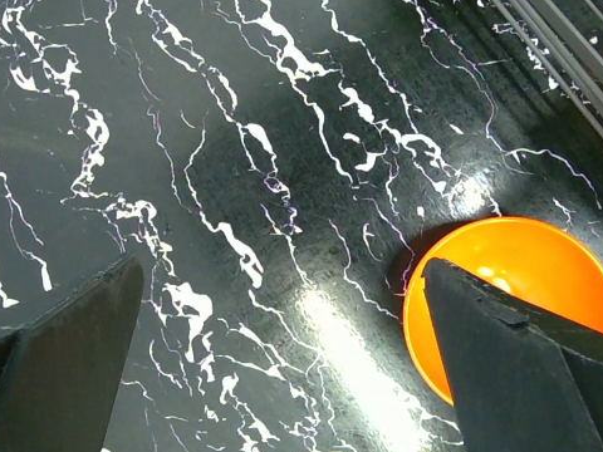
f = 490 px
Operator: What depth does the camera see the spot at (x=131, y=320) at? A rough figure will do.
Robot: approx. 14 centimeters
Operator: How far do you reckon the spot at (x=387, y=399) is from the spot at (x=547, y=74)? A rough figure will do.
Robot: approx. 24 centimeters
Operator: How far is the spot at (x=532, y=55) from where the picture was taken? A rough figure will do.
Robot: approx. 32 centimeters
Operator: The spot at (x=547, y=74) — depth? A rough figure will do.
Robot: approx. 32 centimeters
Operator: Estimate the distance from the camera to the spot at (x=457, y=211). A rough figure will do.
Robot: approx. 33 centimeters
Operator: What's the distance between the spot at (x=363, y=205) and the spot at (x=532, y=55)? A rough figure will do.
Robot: approx. 15 centimeters
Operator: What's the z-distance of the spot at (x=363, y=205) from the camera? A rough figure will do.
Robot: approx. 34 centimeters
